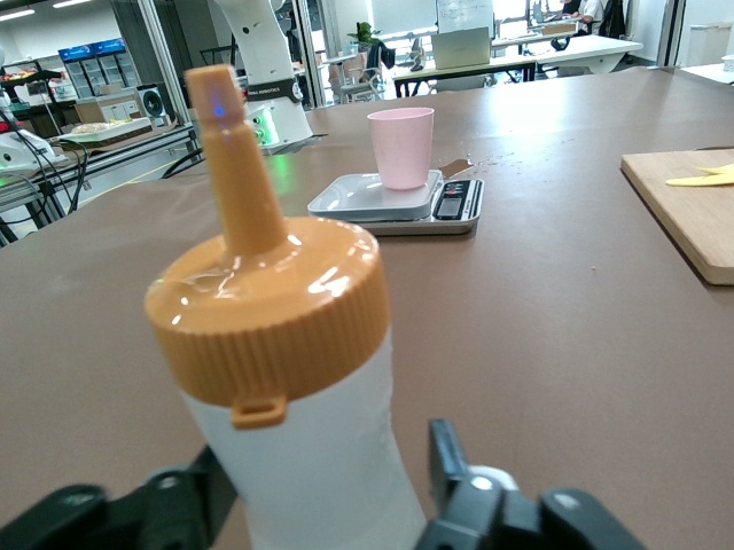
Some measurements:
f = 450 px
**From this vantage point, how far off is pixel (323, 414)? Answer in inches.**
Roughly 3.4 in.

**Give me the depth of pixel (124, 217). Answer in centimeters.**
Roughly 72.9 cm.

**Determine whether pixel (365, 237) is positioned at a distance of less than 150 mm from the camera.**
Yes.

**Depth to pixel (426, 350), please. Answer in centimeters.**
Roughly 31.7 cm.

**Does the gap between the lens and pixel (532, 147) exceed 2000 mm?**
No.

